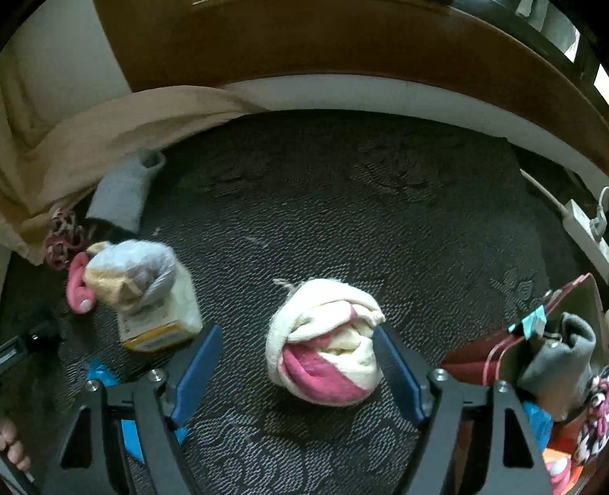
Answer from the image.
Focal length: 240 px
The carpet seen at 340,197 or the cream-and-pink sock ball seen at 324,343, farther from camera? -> My answer is the carpet.
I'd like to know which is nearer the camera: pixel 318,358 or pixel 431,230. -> The closer one is pixel 318,358.
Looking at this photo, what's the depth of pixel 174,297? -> It's about 12.3cm away.
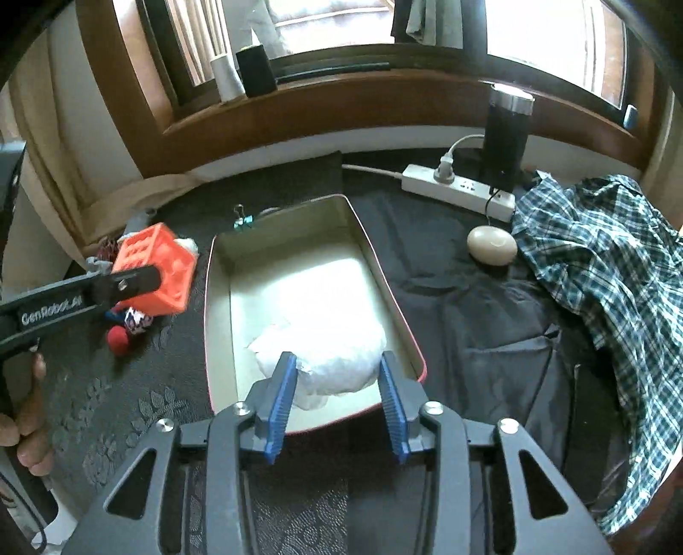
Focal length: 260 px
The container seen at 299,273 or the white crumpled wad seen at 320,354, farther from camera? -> My answer is the container.
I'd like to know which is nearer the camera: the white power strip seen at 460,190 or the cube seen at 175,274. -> The closer one is the cube.
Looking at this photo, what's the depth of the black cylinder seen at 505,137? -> It's about 27.0cm away.
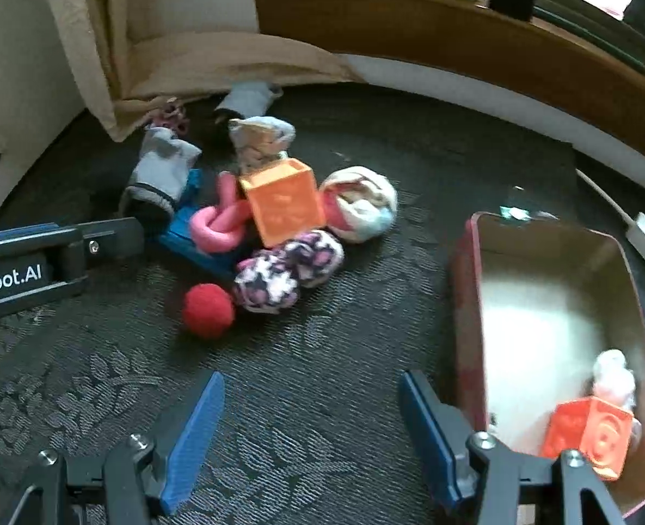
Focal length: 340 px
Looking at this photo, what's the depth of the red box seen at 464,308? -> It's about 23.2cm away.
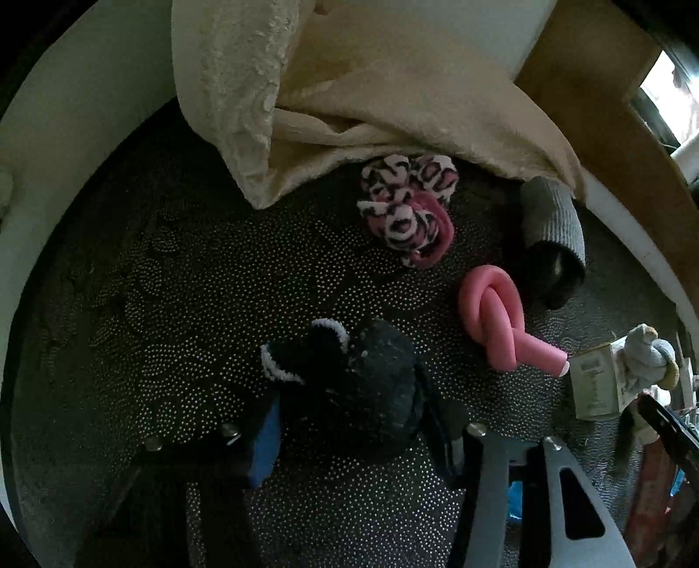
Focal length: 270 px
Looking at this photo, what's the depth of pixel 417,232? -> It's about 13.6cm away.
